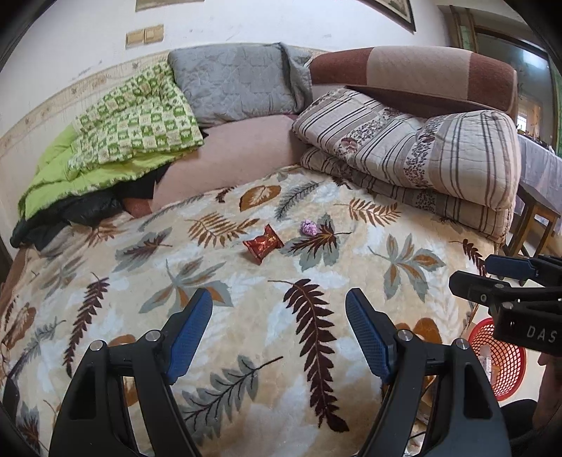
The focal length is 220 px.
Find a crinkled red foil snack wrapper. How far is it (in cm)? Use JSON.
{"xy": [262, 244], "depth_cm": 37.8}
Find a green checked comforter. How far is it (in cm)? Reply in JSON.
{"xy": [133, 119], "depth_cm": 49.6}
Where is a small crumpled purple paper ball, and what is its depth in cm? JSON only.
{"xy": [308, 226], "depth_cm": 42.7}
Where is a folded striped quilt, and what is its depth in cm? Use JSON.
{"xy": [415, 154], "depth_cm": 41.4}
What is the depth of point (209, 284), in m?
0.331
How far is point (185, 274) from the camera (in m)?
0.347
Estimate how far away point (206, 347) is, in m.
0.233
